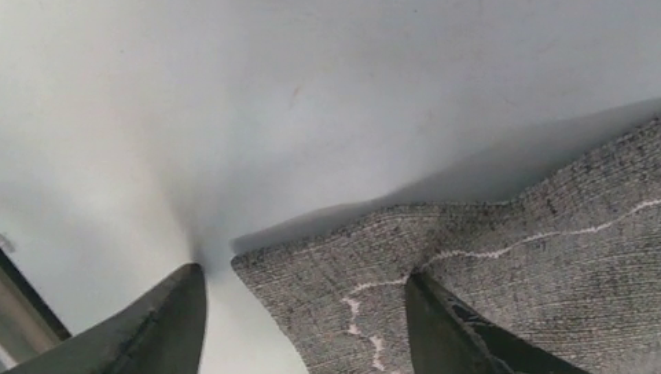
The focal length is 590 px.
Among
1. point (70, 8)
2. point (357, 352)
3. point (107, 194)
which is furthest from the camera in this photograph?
point (357, 352)

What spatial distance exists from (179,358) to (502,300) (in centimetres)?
8.0

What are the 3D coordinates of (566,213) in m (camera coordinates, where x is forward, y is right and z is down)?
(0.133, 0.052, 0.006)

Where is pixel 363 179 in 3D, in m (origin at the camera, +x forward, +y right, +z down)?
(0.129, 0.007, -0.002)

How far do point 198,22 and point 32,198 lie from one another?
6.1cm

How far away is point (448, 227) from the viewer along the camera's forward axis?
0.136 m

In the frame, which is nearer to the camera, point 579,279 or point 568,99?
point 568,99

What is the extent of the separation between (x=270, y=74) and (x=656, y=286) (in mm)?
106

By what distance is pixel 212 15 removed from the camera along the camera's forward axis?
110 millimetres

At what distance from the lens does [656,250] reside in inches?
5.44

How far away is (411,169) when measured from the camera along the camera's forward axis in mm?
128

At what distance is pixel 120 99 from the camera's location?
0.394 feet

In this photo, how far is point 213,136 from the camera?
0.124m

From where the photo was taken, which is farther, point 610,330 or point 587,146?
point 610,330

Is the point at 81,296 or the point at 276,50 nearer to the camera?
the point at 276,50

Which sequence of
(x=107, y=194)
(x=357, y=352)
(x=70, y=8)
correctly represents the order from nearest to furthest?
1. (x=70, y=8)
2. (x=107, y=194)
3. (x=357, y=352)

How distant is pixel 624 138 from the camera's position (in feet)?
0.401

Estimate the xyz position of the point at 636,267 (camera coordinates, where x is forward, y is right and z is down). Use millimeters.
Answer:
(141, 73, 19)

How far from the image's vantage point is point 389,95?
0.388 ft

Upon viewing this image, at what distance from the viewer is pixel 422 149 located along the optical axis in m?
0.125

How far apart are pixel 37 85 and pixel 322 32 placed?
0.059 meters

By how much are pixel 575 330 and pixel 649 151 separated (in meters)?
0.054

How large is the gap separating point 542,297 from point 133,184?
0.102 metres
